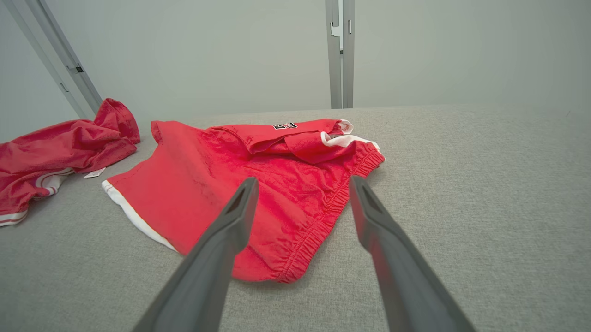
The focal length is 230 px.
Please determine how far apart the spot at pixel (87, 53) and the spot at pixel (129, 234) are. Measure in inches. Somewhere around 38.1 inches.
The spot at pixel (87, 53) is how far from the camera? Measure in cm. The depth is 83.0 centimetres.
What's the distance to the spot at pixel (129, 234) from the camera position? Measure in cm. It's about 26.5 centimetres away.
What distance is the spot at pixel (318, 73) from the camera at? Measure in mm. I'd say 733 millimetres.
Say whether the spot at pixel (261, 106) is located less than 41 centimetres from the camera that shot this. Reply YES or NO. NO
